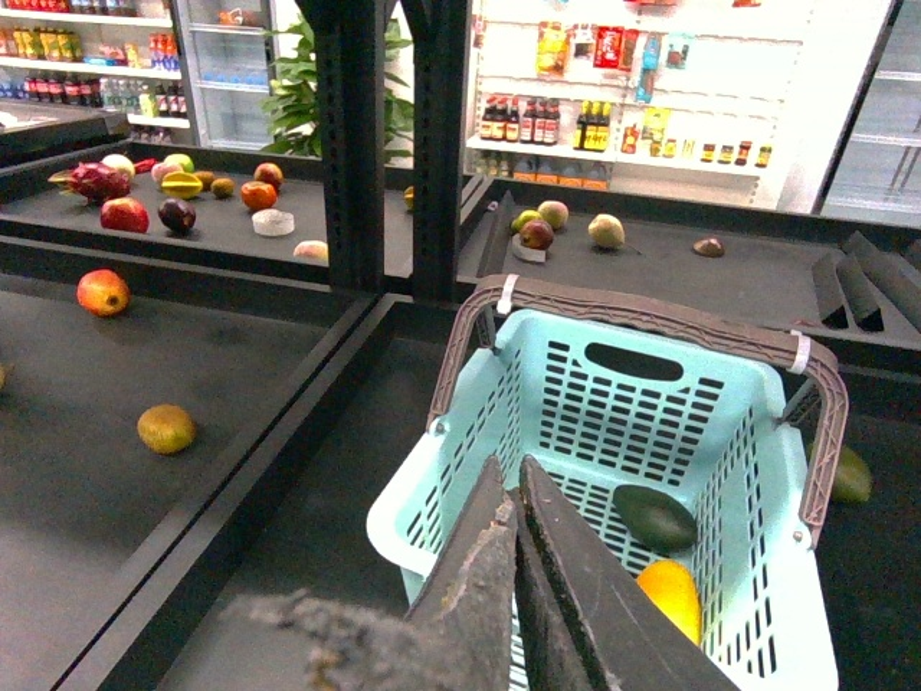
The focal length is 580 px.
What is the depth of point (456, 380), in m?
0.511
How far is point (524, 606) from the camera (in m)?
0.084
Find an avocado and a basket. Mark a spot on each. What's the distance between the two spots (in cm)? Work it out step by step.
Avocado: at (654, 517), depth ≈ 58.5 cm
Basket: at (612, 406), depth ≈ 65.7 cm
Gap in the image plane ≈ 10.9 cm
Depth gap = 65.7 - 58.5 = 7.2 cm
Distance = sqrt(gap in the image plane^2 + depth gap^2) = sqrt(10.9^2 + 7.2^2) = 13.1 cm
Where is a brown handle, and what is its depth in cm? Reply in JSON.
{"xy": [641, 313], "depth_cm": 42.1}
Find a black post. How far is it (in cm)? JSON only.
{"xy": [347, 28], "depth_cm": 78.3}
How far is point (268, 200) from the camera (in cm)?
148.6
